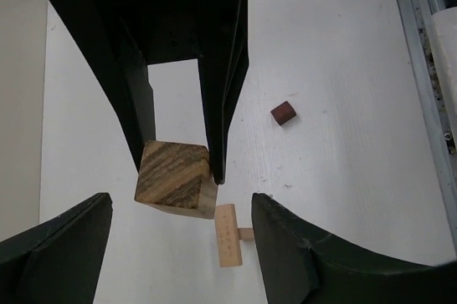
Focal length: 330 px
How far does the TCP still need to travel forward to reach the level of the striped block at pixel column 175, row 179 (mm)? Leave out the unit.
7
